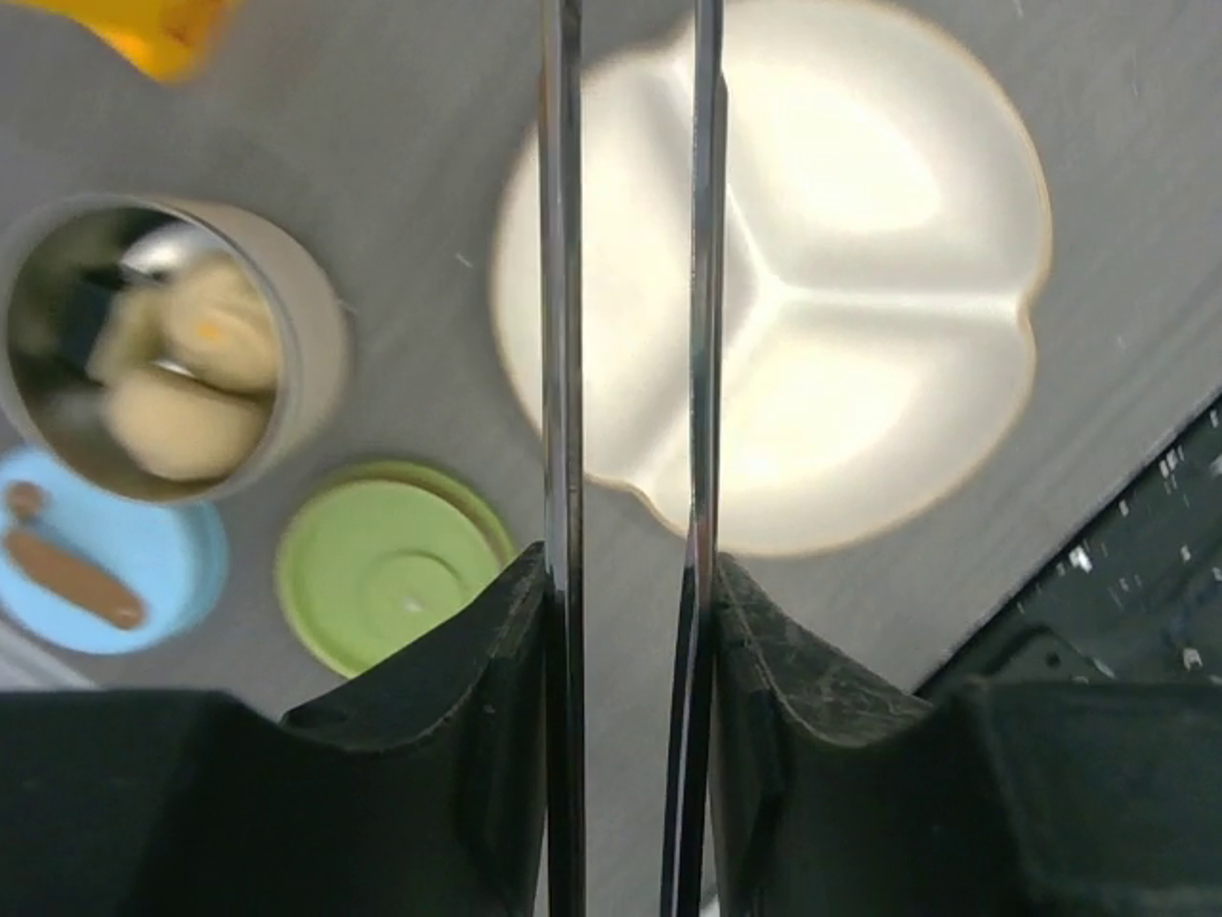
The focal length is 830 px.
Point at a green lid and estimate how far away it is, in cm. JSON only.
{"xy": [396, 545], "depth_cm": 37.8}
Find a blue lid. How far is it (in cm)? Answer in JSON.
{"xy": [155, 545], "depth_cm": 37.0}
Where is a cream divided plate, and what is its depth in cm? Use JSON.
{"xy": [886, 186], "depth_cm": 31.2}
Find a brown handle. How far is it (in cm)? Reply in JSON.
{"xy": [60, 572], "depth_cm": 36.3}
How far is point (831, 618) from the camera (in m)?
0.389
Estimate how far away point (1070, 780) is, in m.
0.032
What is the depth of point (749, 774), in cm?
7.3
